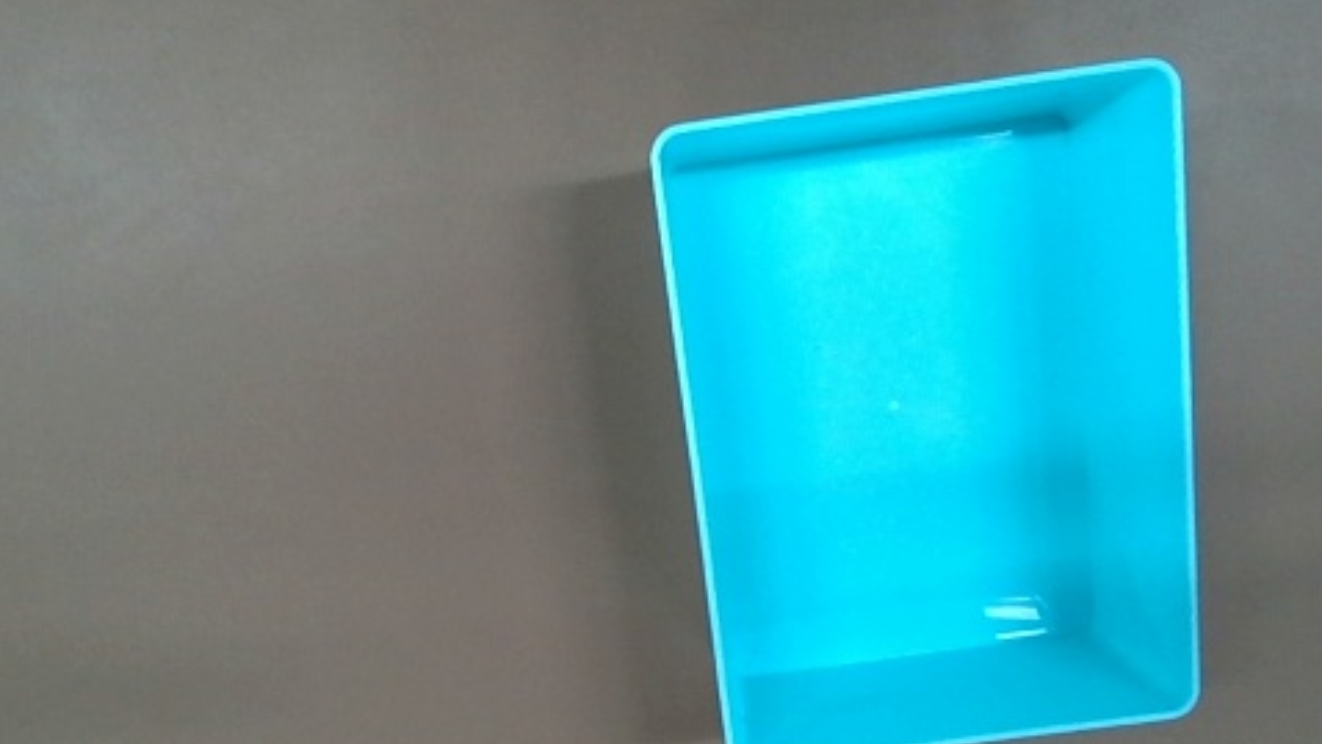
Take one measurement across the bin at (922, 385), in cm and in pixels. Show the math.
Real size ≈ 25.7 cm
Edges: (689, 450), (1191, 386)
Apparent size = √((1191 − 689)² + (450 − 386)²) = 506 px
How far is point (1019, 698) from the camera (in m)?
0.570
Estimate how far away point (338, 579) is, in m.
0.631
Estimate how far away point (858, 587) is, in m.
0.629
